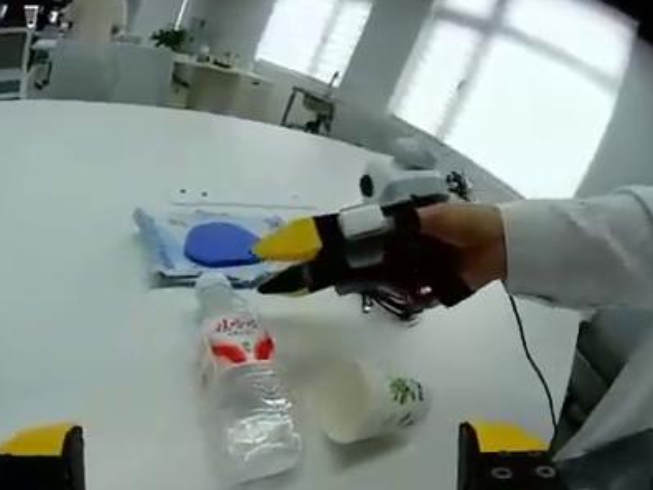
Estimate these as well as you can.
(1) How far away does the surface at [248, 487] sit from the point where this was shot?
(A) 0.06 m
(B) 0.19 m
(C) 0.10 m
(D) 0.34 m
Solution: B
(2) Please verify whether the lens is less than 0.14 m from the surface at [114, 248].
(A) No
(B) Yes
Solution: A
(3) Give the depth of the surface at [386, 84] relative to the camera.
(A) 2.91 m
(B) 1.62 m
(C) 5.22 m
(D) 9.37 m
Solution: A
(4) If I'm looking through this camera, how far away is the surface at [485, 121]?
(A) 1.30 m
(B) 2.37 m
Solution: B
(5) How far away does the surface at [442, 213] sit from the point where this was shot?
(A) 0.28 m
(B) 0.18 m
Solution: A
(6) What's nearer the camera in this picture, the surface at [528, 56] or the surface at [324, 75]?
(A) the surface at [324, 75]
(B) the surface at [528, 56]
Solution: B
